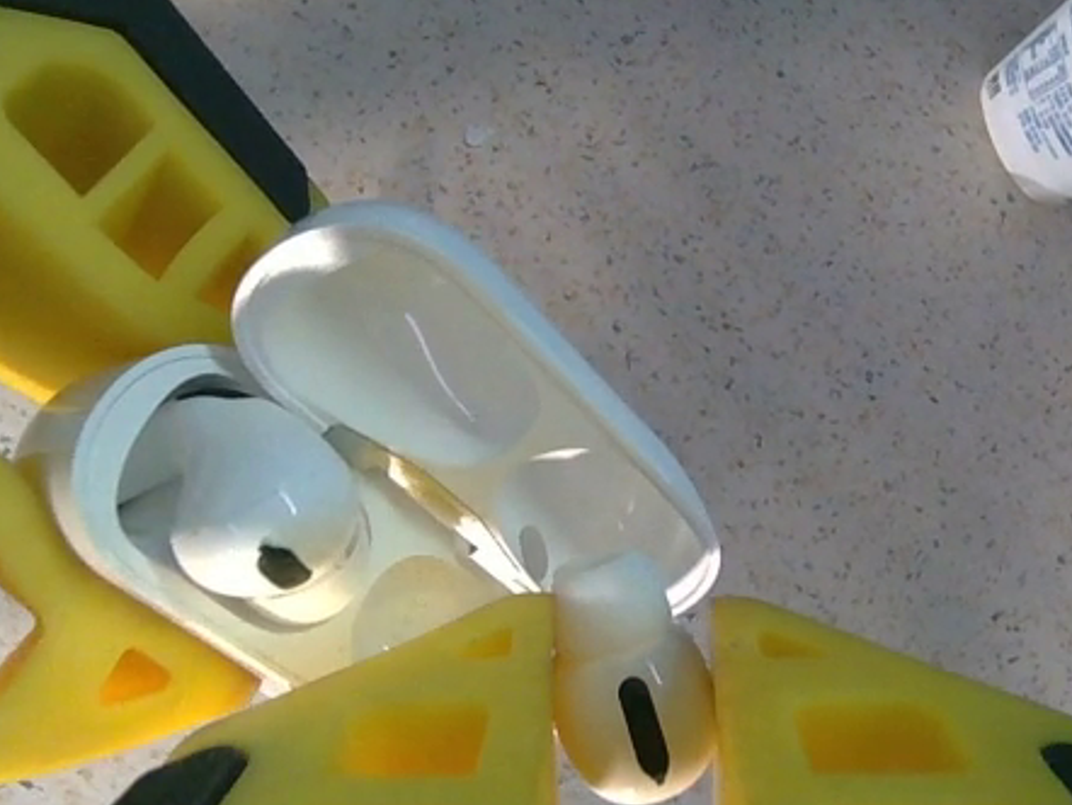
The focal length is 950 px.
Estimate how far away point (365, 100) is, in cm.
32.1
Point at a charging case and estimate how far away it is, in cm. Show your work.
Position in the image: (379, 326)
Endpoints: (192, 631), (579, 354)
Span in pixels = sqrt((579 - 192)**2 + (631 - 354)**2) = 476 px
Actual span ~ 4.0 cm
Distance from the camera = focal length * actual span / span in pixels = 950 * 4.0 / 476 = 8.0 cm
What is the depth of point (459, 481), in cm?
9.2
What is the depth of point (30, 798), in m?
0.248
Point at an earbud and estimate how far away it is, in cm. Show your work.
Position in the image: (631, 677)
Endpoints: (624, 554), (639, 803)
Span in pixels = sqrt((639 - 624)**2 + (803 - 554)**2) = 249 px
Actual span ~ 2.2 cm
Distance from the camera = focal length * actual span / span in pixels = 950 * 2.2 / 249 = 8.4 cm
